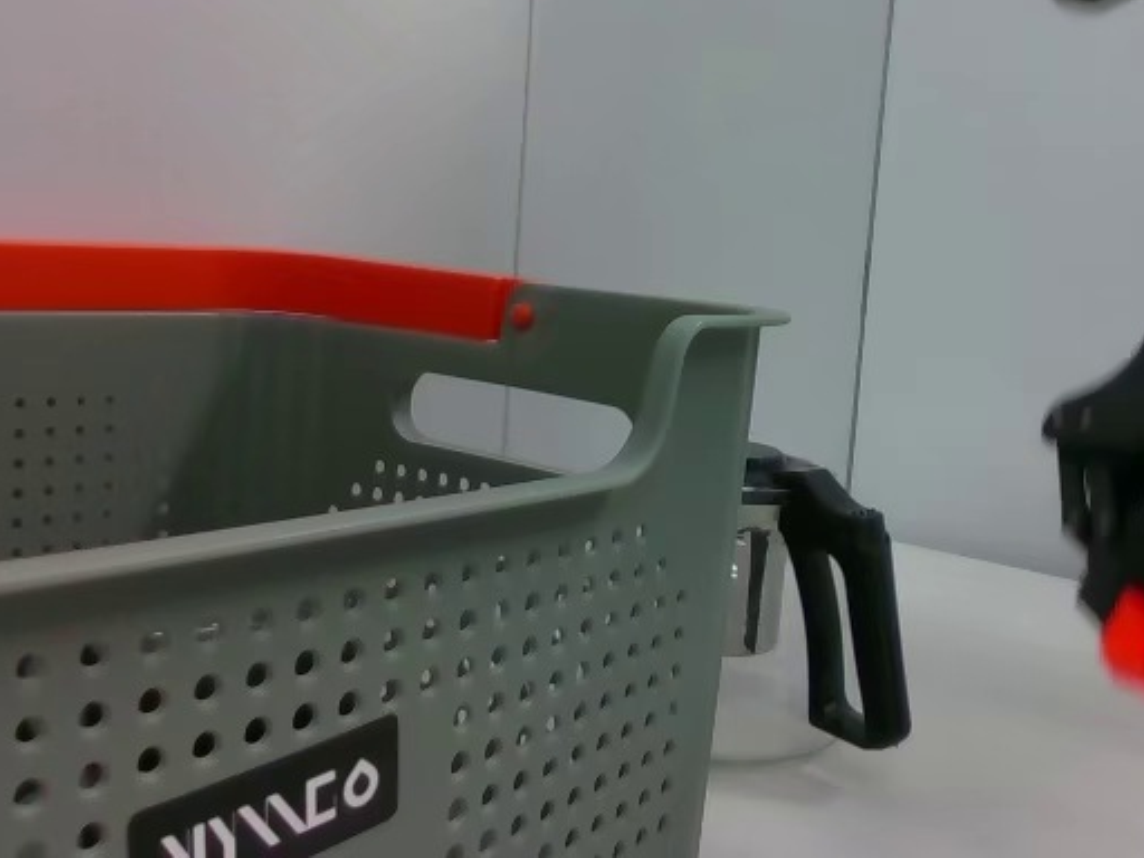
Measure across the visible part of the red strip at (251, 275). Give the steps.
Physical size ~ 2.2 cm
Edge pixels: (249, 309), (253, 251)
Size in the image = sqrt((253 - 249)**2 + (309 - 251)**2) = 58 px
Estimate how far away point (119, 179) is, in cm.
49.4
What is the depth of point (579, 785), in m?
0.328
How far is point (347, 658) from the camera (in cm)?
26.5
